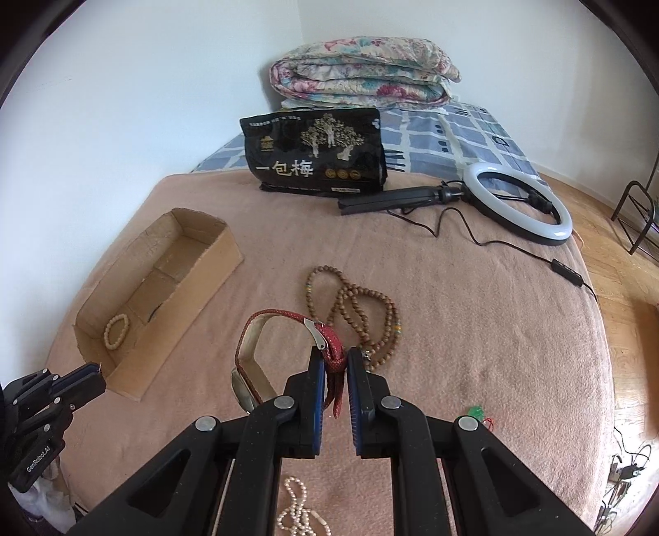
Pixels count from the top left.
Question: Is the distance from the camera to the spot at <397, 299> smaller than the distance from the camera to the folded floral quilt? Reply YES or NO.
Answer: YES

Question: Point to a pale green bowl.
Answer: I can't answer that: there isn't a pale green bowl in the photo.

